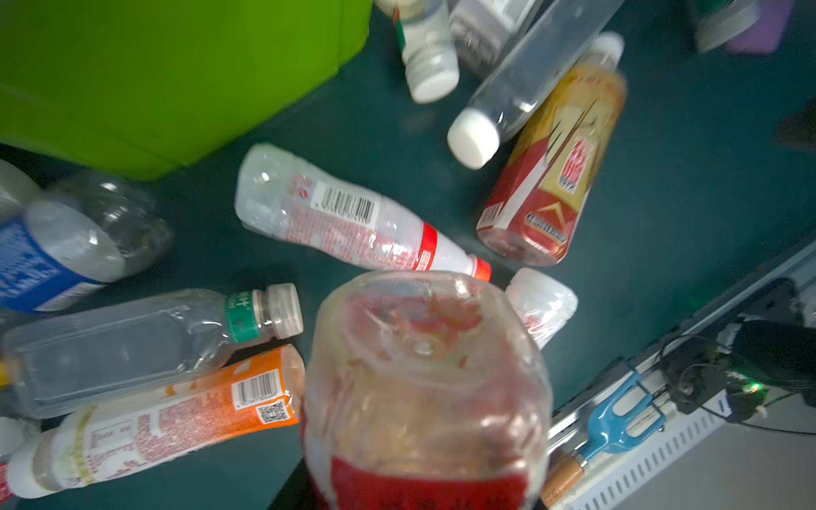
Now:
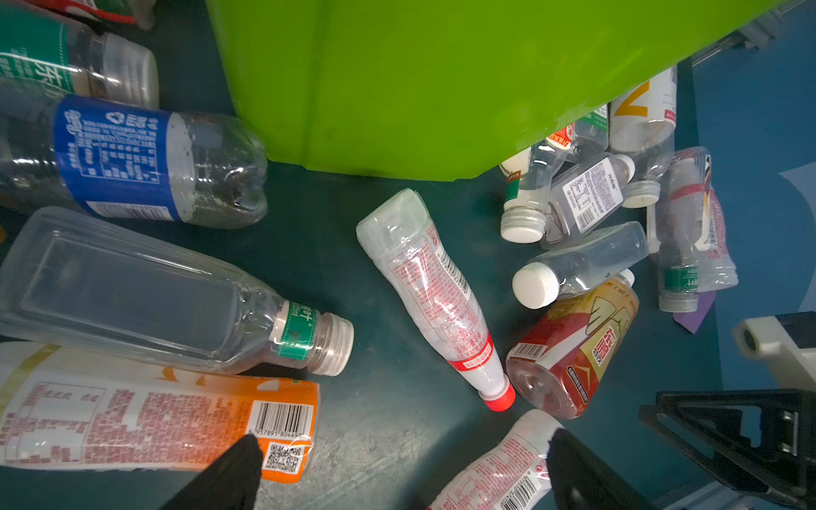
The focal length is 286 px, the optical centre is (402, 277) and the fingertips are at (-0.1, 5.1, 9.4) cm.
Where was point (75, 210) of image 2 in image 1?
[28, 322]
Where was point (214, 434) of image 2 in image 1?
[215, 417]
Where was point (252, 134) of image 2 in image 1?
[104, 178]
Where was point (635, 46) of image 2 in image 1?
out of view
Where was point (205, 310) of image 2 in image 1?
[156, 341]
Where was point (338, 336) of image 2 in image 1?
[278, 305]
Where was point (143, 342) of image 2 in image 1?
[128, 384]
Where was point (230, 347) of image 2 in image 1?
[191, 357]
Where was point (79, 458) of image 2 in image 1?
[145, 461]
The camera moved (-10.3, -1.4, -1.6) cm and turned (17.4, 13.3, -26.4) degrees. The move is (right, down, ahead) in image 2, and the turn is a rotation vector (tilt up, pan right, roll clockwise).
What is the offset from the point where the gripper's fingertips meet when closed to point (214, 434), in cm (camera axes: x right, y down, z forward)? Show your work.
Match in image 1: (215, 417)
Lens distortion: small
With the camera's turn undone = (215, 417) rotated by (-17.4, -13.3, 26.4) degrees = (-50, 425)
Parallax in x = -50 - 214 = -264 px
Pixels from centre = -50 - 402 = -452 px
Depth = (focal length * move right - pixels from centre * move ahead) / parallax = (286 * (-10.3) - (-452) * (-1.6)) / (-264) = (-2945.8 - 723.2) / (-264) = -3669 / (-264) = 13.9 cm
Right of the camera ≈ -9.1 cm
Down from the camera ≈ 7.1 cm
From the fingertips = (right, down, depth) - fingertips = (-9.1, 7.1, 13.9) - (-0.1, 5.1, 9.4) = (-9.0, 2.0, 4.5) cm
Would closing now pinch that exact spot? no
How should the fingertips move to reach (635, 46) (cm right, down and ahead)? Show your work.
Match in image 1: out of view, so can't triangulate
Estimated depth ≈ 12.8 cm
Right of the camera ≈ 10.4 cm
Down from the camera ≈ -9.7 cm
From the fingertips = (right, down, depth) - fingertips = (10.4, -9.7, 12.8) - (-0.1, 5.1, 9.4) = (10.5, -14.8, 3.4) cm
Would closing now pinch that exact spot? no
